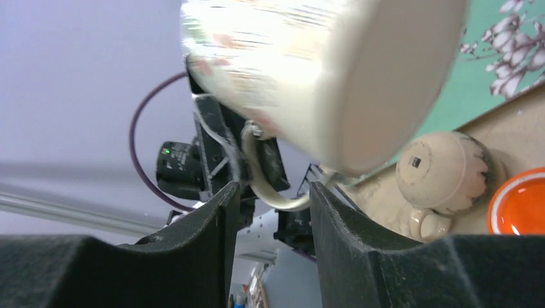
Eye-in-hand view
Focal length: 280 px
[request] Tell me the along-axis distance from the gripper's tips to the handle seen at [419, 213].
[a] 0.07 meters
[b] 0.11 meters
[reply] a
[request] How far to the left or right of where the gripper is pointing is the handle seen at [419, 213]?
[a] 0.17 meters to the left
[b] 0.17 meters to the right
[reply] b
